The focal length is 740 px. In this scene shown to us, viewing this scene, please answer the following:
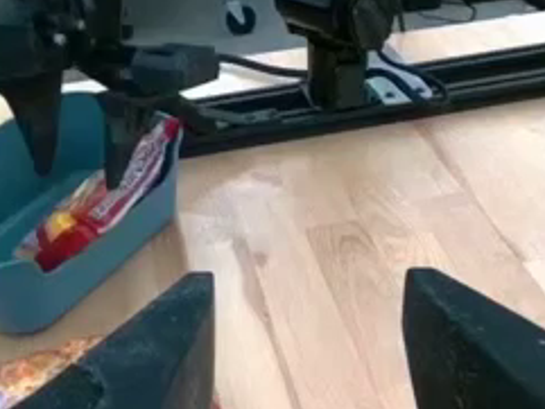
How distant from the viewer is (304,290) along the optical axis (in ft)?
1.717

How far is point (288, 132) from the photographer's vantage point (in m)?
0.678

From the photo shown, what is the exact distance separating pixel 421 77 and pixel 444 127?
62 mm

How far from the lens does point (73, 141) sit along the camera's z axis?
62.0 centimetres

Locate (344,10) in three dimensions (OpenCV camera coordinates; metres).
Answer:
(0.059, -0.163, 0.611)

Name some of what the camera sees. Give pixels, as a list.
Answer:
- red-and-yellow noodle packet (139, 175)

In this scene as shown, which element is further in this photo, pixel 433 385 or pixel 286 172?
pixel 286 172

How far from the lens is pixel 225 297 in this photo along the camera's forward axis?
52.2cm

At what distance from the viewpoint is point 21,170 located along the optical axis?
0.593 meters

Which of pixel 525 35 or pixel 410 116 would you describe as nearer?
pixel 410 116

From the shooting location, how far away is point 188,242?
572mm

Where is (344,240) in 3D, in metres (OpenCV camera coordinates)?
(0.054, 0.027, 0.567)

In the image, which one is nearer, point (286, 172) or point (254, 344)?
point (254, 344)

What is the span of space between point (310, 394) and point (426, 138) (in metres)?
0.307

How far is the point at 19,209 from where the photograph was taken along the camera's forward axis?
0.599m

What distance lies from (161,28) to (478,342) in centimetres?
296.5

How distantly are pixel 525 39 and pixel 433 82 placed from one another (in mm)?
162

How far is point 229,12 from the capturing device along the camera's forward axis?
2901 millimetres
